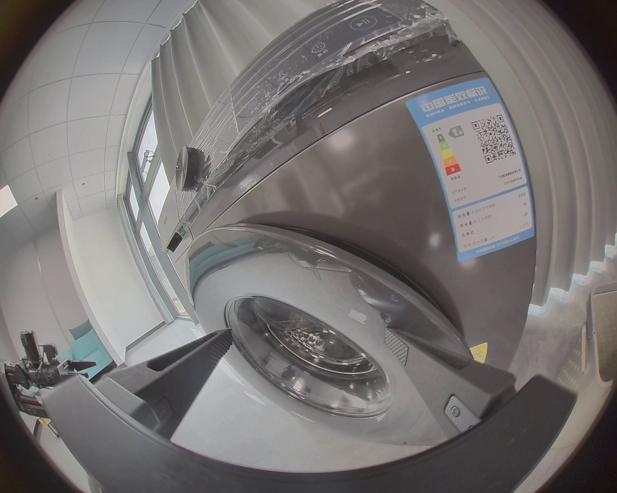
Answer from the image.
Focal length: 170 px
How far does the camera sit from the spot at pixel (275, 145) in cm? Format: JSON
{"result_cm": 11.7}
Camera distance of the spot at pixel (376, 163) in cm? Format: JSON
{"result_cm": 9.5}
Please tell me the depth of the spot at pixel (445, 187) as seen from the camera. In cm, please. Format: JSON
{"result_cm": 8.0}
How far is the spot at pixel (308, 135) from me, looking through this camera in cm? Format: JSON
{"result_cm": 10.4}
How far is the spot at pixel (281, 221) beyond the spot at pixel (374, 237) as seen from the camera in cm? Format: JSON
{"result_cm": 3.2}
What distance is the spot at pixel (337, 203) from the camera at in cm? Format: JSON
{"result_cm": 11.7}
